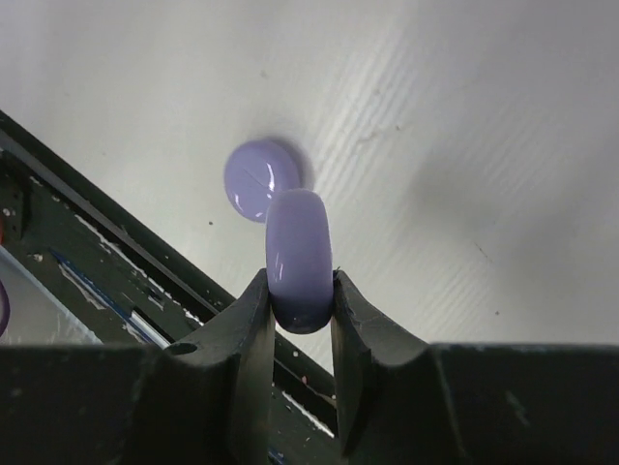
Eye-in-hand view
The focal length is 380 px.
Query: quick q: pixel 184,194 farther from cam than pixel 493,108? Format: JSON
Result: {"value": true}
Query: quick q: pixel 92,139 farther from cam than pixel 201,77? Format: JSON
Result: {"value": true}
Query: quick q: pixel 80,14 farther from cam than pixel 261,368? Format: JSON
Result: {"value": true}
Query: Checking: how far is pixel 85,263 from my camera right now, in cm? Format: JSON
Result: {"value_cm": 35.8}
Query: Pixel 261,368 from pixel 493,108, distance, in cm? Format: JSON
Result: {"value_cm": 15.2}
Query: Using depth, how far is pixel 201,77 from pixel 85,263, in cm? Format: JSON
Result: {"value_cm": 22.8}
